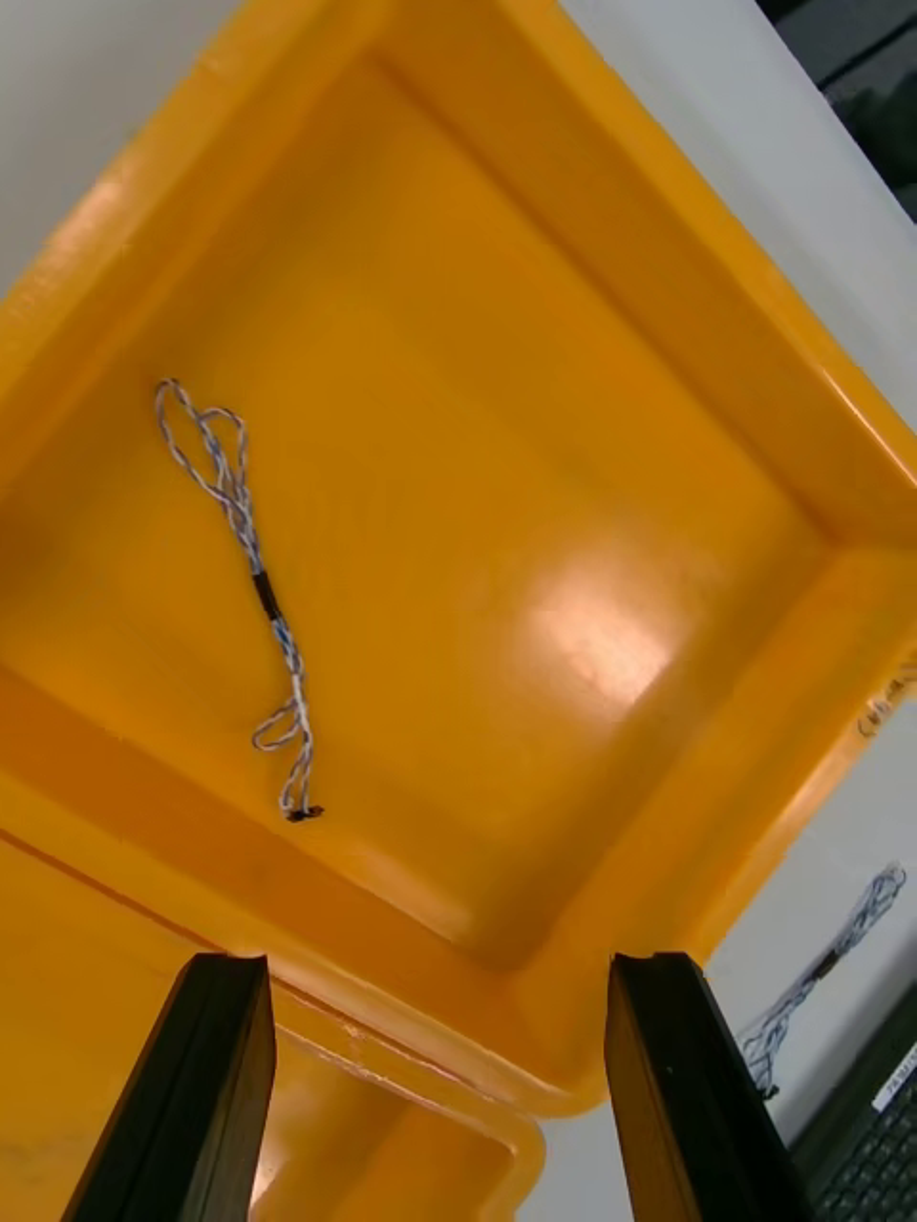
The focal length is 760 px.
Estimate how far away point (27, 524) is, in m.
0.272
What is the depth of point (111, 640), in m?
0.286
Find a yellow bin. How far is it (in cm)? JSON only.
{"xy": [574, 558], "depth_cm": 33.3}
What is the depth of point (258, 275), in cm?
27.8
